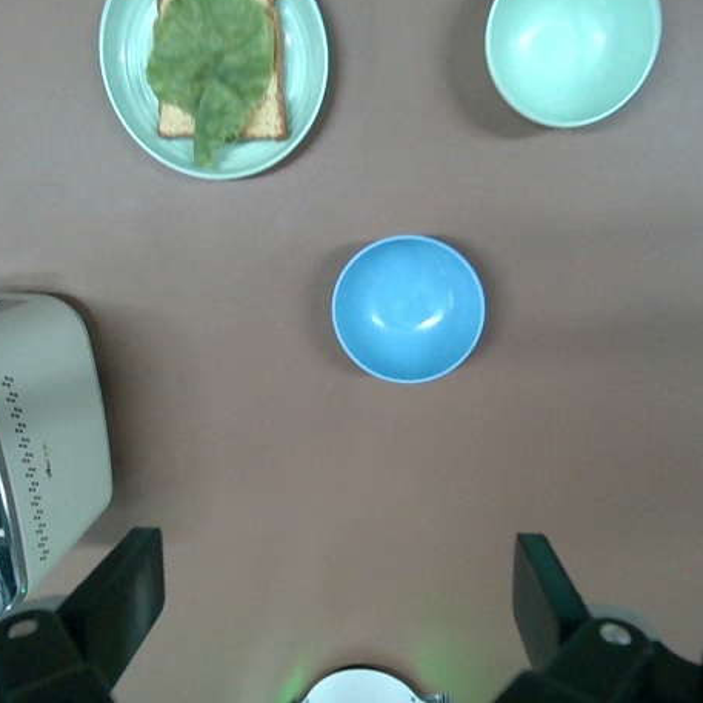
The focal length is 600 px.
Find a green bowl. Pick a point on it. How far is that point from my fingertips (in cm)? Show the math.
Where the fingertips would meet: at (339, 565), depth ≈ 16.4 cm
Green bowl: at (573, 29), depth ≈ 49.9 cm
Ahead = object depth - fingertip depth = 49.9 - 16.4 = 33.5 cm
Right of the fingertips ≈ 17.5 cm
Down from the fingertips ≈ -32.4 cm
Total distance = √(ahead² + right² + down²) = √(33.5² + 17.5² + (-32.4)²) = 49.8 cm
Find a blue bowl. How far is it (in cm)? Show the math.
Position in the image: (408, 302)
Opposite edges: (333, 309), (483, 309)
Size in pixels = 483 - 333 = 150 px
Real size ≈ 13.6 cm
Distance = focal length · real size / size in pixels = 600 · 13.6 / 150 = 54.4 cm
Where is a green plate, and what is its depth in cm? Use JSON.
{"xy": [131, 3], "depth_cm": 50.6}
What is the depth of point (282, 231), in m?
0.572
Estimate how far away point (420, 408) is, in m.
0.613
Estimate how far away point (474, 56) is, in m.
0.522
